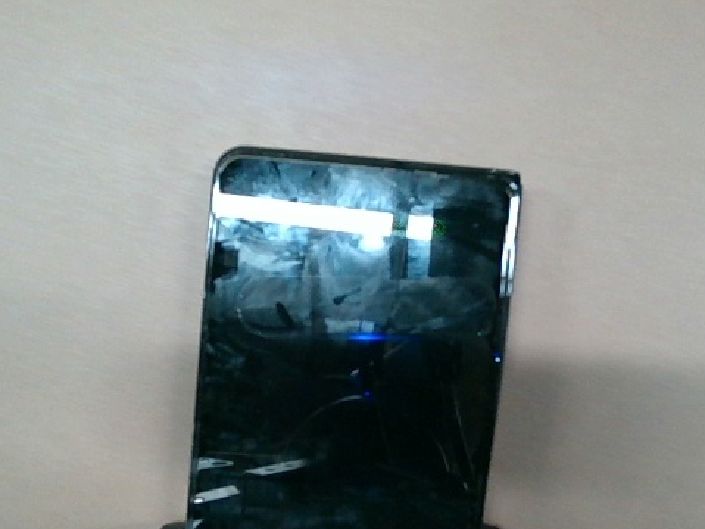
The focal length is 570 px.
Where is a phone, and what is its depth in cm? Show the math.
Pixel: (361, 273)
Opposite edges: (196, 418), (491, 442)
Size in the image = sqrt((491 - 196)^2 + (442 - 418)^2) = 296 px
Physical size: about 7.3 cm
Distance from the camera = focal length * physical size / size in the image = 570 * 7.3 / 296 = 14.1 cm
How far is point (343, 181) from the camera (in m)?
0.136
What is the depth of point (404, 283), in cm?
13.7
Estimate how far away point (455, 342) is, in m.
0.137
